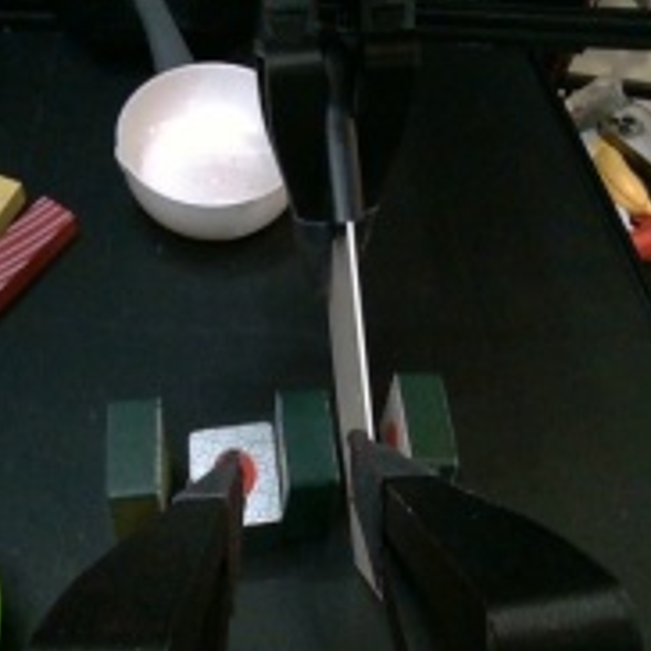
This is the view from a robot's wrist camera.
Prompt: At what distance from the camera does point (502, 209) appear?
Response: about 0.391 meters

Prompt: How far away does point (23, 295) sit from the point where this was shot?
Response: about 0.308 meters

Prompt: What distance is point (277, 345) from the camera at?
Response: about 0.312 meters

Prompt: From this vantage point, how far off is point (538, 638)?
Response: about 0.071 meters

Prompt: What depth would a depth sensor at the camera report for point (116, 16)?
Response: about 0.418 meters

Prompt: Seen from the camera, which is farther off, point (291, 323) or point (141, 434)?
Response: point (291, 323)

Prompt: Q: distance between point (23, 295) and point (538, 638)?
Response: about 0.312 meters

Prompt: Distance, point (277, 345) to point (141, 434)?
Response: about 0.101 meters

